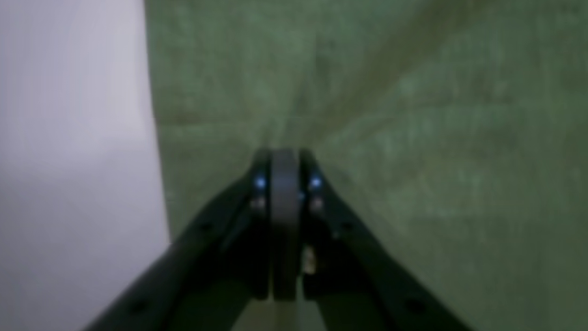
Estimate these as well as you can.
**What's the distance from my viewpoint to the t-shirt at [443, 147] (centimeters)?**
13.9 centimeters

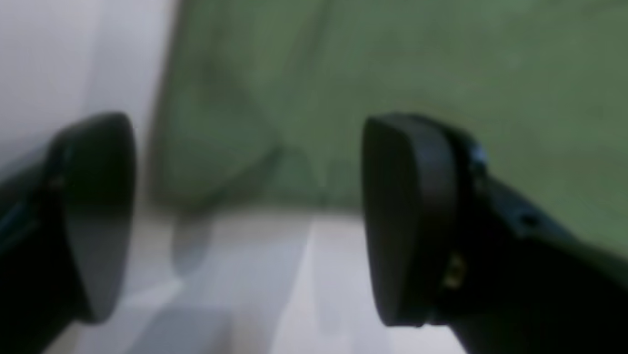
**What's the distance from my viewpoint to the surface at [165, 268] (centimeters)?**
12.1 centimeters

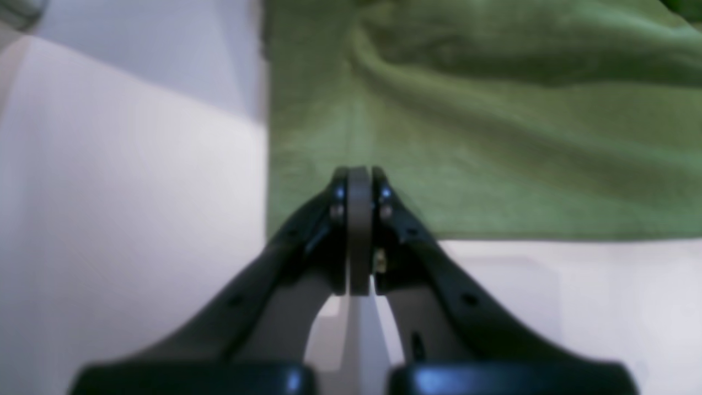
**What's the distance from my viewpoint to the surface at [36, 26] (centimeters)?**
16.0 centimeters

